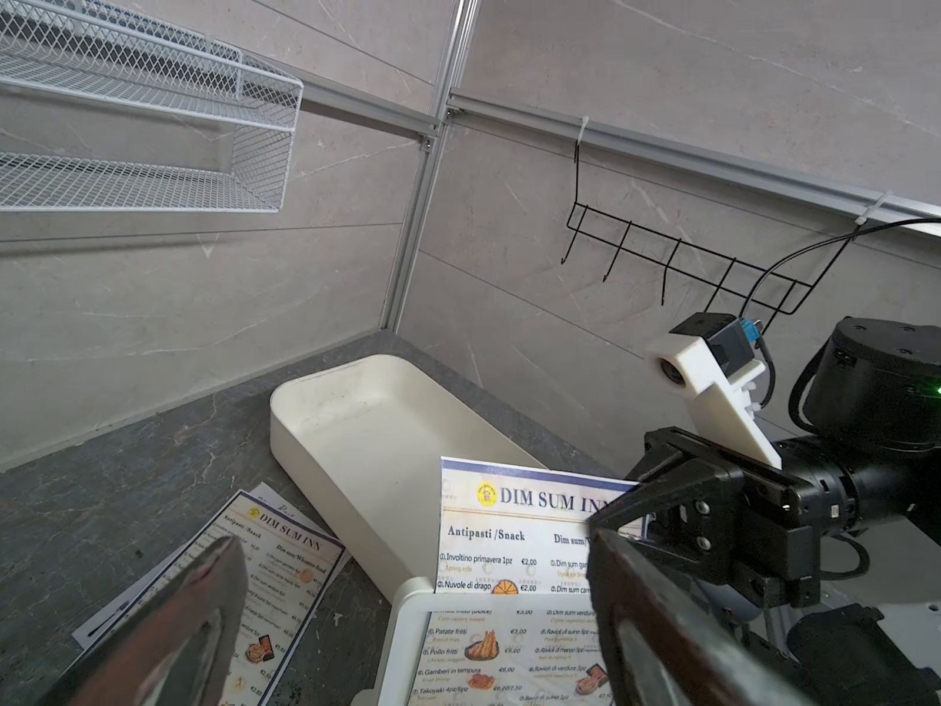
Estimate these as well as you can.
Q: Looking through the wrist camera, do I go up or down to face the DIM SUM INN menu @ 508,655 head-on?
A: down
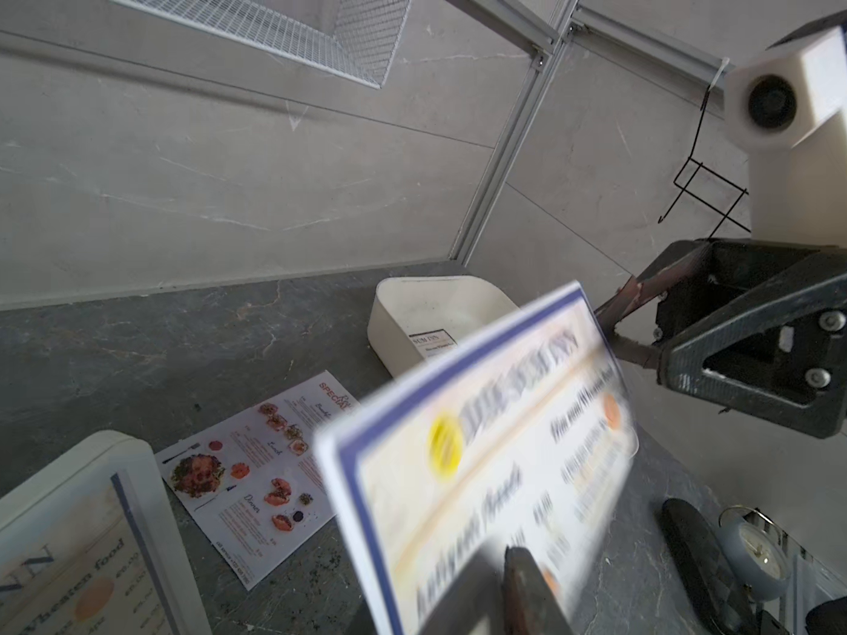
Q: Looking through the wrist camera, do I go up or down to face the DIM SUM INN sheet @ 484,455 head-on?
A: up
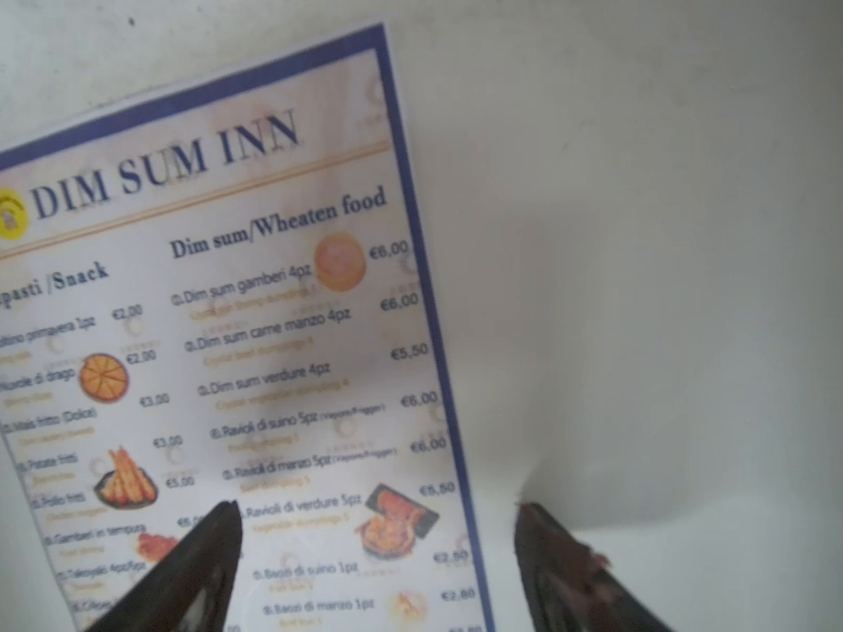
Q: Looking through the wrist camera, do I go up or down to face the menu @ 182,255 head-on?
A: up
